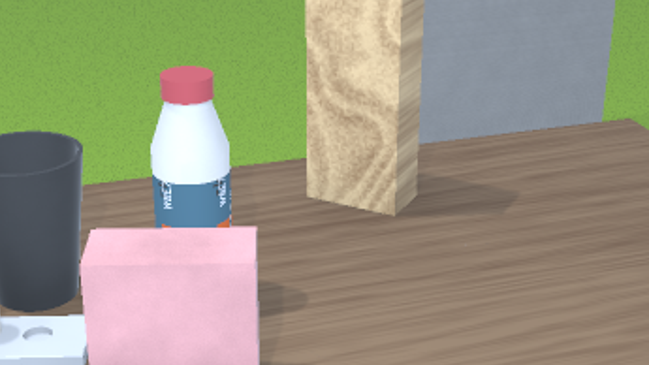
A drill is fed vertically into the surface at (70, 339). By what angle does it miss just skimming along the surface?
About 90 degrees

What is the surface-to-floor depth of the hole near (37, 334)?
About 0.4 cm

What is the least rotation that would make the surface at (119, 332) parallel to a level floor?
About 90 degrees

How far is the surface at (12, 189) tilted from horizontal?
About 83 degrees

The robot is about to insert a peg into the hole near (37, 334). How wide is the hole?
About 1.6 cm

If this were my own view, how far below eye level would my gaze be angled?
About 24 degrees

